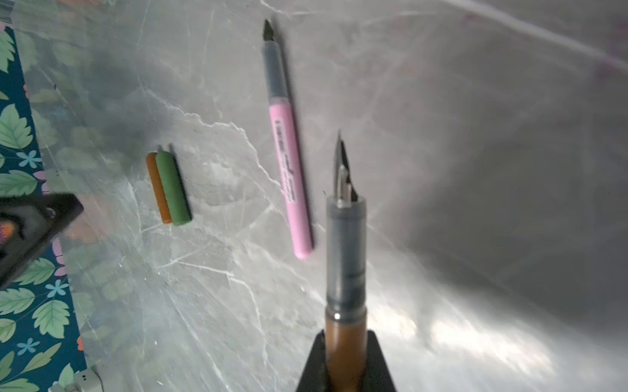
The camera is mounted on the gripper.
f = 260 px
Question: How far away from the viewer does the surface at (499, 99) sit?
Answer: 0.086 metres

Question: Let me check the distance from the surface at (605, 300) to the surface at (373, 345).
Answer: 0.079 metres

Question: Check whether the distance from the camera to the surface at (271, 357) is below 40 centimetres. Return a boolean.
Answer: true

